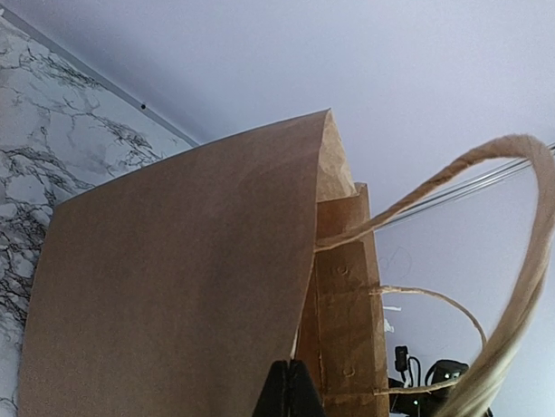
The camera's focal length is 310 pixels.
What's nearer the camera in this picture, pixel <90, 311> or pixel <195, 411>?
pixel <195, 411>
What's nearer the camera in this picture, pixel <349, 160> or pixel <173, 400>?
pixel <173, 400>
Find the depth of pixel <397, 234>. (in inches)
37.3 in
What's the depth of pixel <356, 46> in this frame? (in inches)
19.0 in
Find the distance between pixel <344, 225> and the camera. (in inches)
8.0 in
